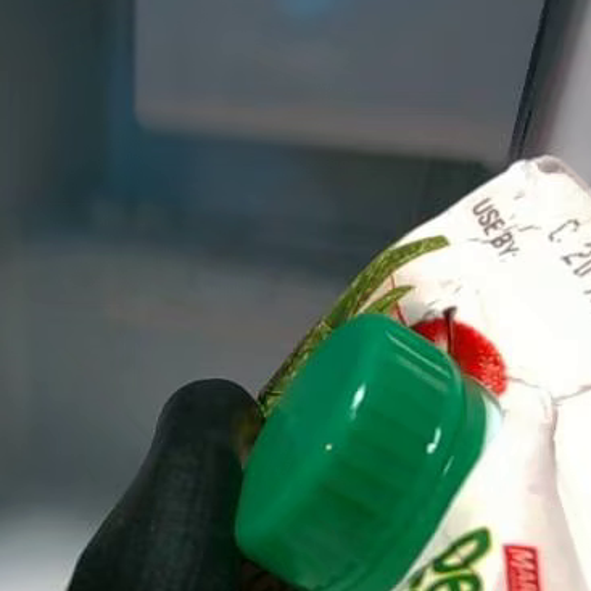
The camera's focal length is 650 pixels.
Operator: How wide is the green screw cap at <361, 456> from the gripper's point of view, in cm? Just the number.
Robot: 2.2
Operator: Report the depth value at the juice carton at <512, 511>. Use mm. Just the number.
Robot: 61
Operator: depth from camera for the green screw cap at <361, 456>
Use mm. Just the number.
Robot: 60
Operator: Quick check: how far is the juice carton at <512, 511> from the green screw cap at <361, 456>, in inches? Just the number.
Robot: 0.6
